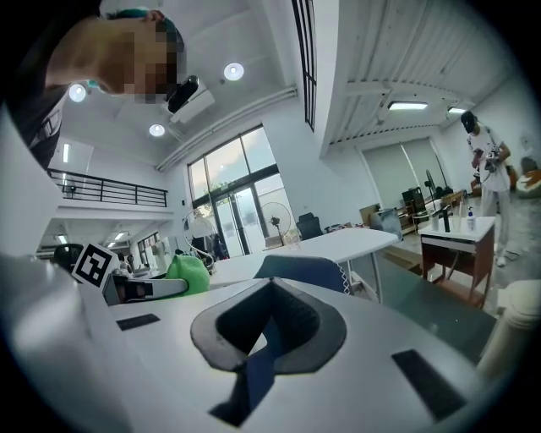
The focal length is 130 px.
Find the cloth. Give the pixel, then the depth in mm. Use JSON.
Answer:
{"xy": [188, 272], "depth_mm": 206}

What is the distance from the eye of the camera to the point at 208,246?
3.707m

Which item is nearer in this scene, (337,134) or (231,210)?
(337,134)

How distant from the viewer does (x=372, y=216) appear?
8.863 feet

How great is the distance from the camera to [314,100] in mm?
2203

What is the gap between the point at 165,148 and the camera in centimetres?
440.7

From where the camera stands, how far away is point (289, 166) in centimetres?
345.1

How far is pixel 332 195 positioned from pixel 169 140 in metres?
6.628

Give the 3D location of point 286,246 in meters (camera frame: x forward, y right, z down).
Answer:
(1.005, 0.117, 0.242)

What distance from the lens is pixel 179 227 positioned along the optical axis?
4.304 metres

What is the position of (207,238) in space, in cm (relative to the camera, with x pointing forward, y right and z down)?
(369.5, -197.6, 70.1)

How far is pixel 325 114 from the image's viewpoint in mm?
1736

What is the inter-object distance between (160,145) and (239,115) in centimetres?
388.2

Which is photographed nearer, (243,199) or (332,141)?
(332,141)

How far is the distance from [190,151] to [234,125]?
6.757 ft

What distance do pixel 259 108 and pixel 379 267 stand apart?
16.509 feet

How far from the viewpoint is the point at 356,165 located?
297.7cm

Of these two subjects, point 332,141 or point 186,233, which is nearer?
point 332,141
